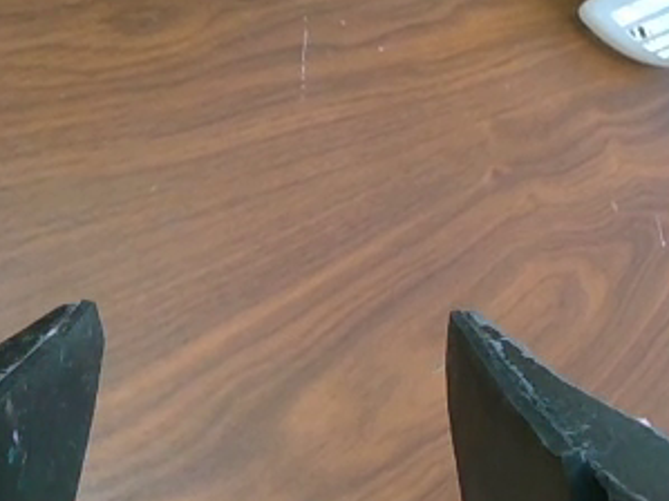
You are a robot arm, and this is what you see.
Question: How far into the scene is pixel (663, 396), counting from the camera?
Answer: 0.564 meters

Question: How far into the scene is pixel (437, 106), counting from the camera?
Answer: 0.469 meters

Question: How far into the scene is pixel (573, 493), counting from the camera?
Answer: 0.081 meters

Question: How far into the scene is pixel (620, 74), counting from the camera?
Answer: 0.645 meters

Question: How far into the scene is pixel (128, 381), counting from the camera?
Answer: 0.301 meters

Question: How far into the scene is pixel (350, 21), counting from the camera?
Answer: 0.434 meters

